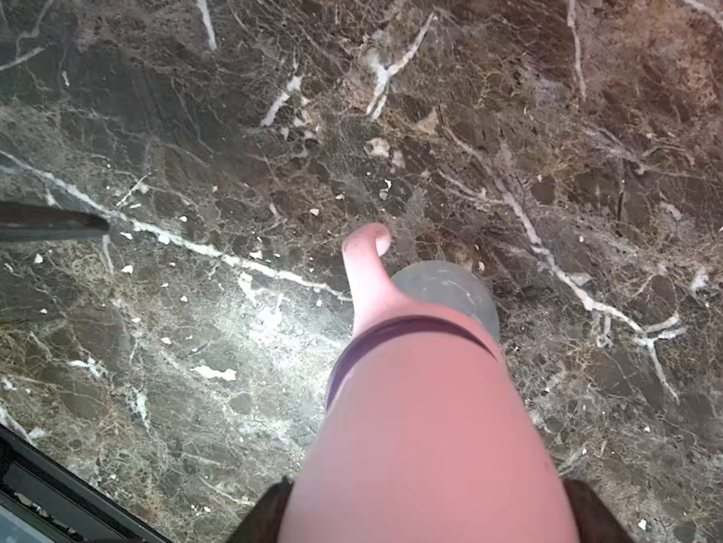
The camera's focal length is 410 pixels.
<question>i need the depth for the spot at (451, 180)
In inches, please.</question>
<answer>10.3 inches</answer>
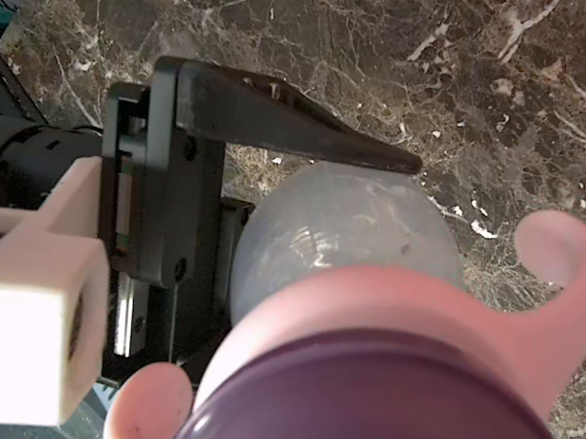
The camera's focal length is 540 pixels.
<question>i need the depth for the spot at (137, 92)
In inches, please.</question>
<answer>7.1 inches</answer>
